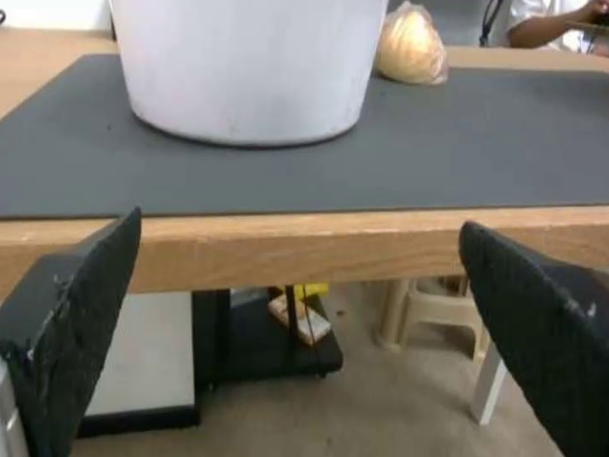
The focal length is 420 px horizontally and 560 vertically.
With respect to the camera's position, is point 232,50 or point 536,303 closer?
point 536,303

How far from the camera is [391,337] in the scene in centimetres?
142.3

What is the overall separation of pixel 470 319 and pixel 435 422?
0.362 m

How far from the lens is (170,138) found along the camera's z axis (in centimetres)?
30.0

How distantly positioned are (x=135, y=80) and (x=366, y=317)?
1326 millimetres

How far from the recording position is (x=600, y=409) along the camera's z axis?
8.3 centimetres

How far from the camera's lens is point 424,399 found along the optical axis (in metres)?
1.256

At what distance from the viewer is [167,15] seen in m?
0.250

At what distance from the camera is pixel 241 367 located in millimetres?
1190

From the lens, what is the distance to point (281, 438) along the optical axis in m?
1.090

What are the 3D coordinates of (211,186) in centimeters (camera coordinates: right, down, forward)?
(-5.7, -1.9, 24.8)

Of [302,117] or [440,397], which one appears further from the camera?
[440,397]

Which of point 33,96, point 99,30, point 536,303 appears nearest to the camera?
point 536,303

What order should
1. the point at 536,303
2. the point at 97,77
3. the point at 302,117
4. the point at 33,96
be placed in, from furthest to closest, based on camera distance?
the point at 97,77 > the point at 33,96 > the point at 302,117 > the point at 536,303

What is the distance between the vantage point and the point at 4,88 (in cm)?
38.0

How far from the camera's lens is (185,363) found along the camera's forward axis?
3.417 feet

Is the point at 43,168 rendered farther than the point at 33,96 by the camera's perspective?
No

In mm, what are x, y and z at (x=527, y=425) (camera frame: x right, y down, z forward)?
(637, 423, 1228)

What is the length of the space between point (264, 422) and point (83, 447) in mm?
470

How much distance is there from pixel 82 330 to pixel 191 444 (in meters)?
1.060

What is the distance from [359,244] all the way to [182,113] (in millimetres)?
139

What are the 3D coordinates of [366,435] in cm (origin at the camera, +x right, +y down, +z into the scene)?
(16.6, 42.2, 113.4)

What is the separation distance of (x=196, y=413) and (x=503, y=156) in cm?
95.7
